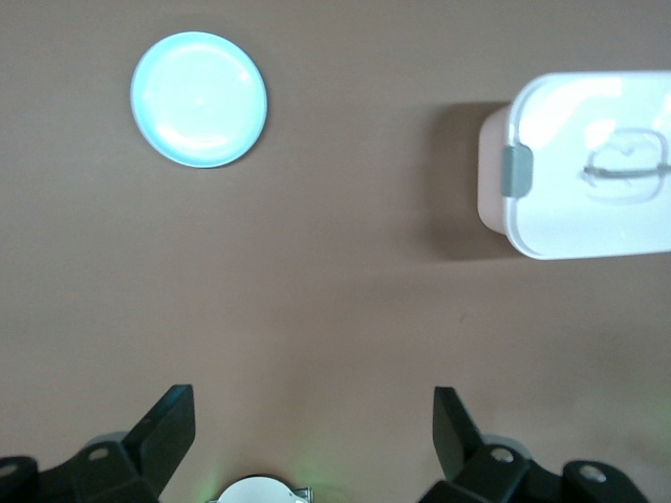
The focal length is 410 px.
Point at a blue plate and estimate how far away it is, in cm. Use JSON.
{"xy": [198, 99], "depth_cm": 58.7}
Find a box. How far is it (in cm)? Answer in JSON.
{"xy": [587, 168], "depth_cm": 53.1}
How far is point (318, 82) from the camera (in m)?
0.61
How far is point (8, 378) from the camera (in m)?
0.63
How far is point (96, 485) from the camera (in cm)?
9.0
